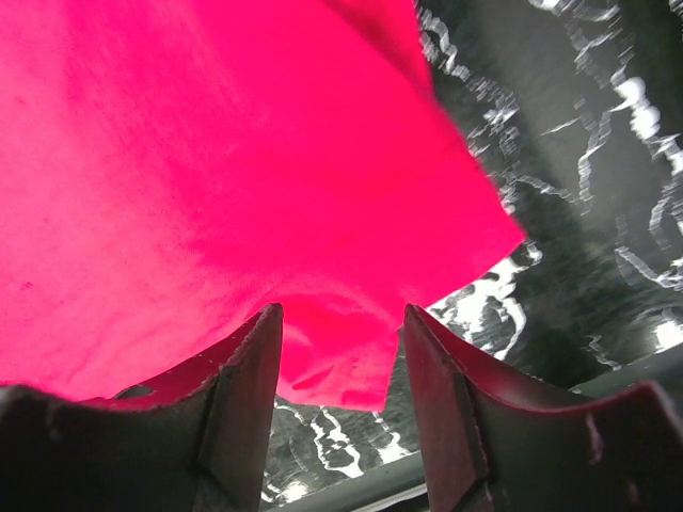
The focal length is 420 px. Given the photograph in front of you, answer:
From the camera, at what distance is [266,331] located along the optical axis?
122 mm

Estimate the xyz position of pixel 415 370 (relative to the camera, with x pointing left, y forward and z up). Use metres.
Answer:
(-0.021, 0.128, -0.034)

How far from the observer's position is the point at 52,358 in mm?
262

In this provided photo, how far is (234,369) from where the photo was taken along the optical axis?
89 millimetres

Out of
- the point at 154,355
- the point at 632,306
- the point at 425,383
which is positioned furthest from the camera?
the point at 154,355

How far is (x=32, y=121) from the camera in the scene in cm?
21.9

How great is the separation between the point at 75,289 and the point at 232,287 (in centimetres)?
10.3

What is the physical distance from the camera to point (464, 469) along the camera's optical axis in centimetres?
7.6

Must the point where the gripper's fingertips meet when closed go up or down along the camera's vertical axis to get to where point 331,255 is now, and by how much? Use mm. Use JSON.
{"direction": "up", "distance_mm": 22}

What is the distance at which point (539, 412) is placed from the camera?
0.153 ft

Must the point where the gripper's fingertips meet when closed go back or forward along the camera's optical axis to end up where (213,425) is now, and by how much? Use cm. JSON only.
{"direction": "back", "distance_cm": 7.4}

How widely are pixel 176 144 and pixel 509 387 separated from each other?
0.655ft

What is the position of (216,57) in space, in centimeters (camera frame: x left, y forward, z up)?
(6.2, 19.8, 9.7)

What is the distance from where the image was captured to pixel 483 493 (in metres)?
0.07

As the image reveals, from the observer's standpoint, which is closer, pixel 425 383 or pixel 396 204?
pixel 425 383

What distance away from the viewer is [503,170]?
20.5cm

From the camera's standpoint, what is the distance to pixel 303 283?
22.4 cm

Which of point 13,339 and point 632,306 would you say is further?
point 13,339

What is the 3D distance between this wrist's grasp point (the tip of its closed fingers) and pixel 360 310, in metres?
0.08

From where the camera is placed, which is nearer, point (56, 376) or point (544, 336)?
point (544, 336)

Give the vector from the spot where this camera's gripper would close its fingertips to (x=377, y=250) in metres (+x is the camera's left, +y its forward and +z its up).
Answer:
(-0.018, 0.070, 0.025)

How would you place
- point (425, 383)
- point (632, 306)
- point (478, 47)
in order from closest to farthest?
point (425, 383)
point (478, 47)
point (632, 306)

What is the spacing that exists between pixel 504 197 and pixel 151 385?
183mm

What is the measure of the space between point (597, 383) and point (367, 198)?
169 mm

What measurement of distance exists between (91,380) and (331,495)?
173 millimetres

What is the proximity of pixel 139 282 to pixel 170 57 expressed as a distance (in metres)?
0.13

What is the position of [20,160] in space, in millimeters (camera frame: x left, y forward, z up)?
(179, 227, 55)
